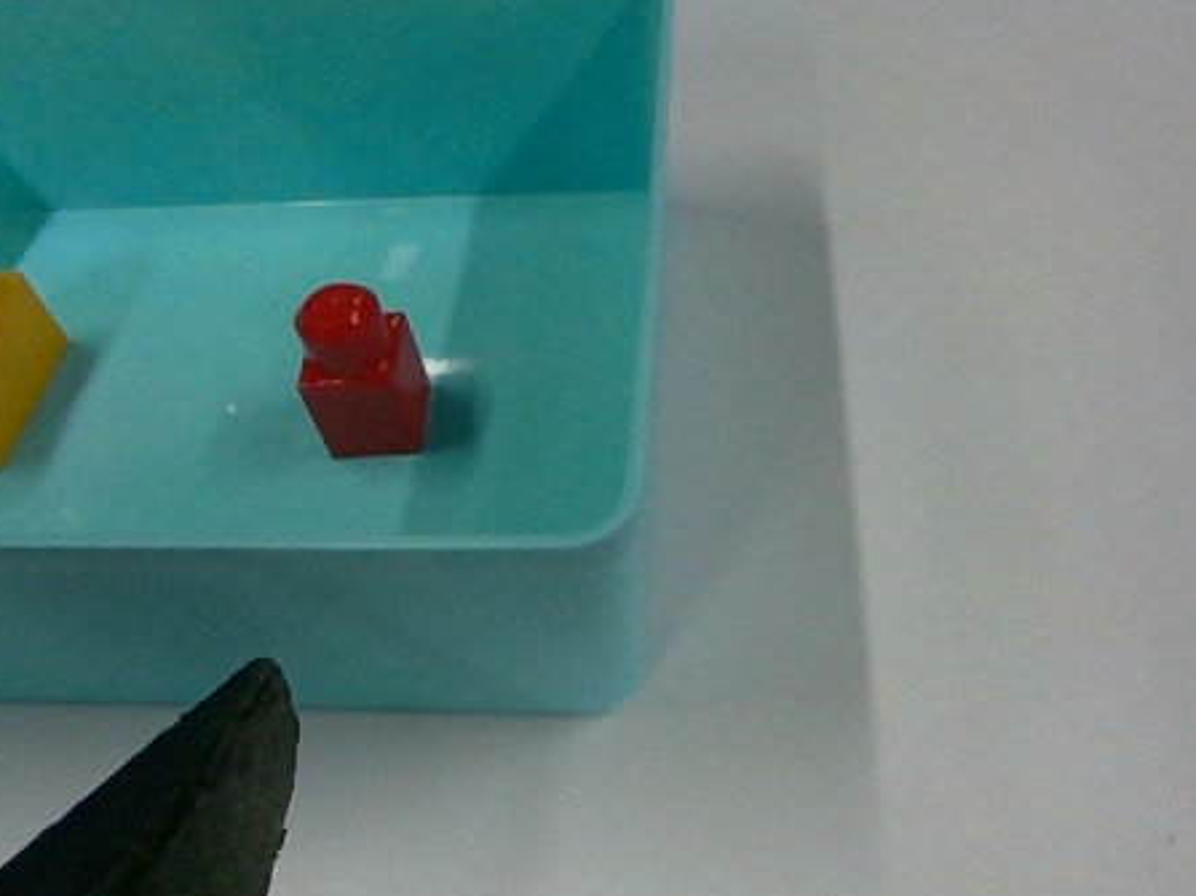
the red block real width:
3.8 cm.
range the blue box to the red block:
13.3 cm.
